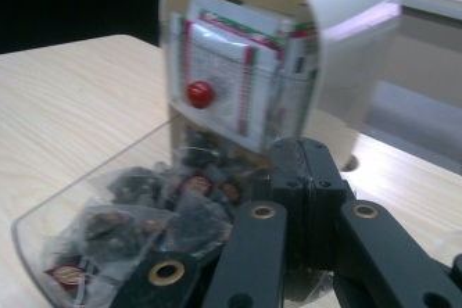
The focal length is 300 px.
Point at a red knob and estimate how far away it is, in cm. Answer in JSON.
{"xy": [199, 89], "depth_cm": 18.3}
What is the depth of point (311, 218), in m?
0.081
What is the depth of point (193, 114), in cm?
21.3
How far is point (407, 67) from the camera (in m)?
1.395
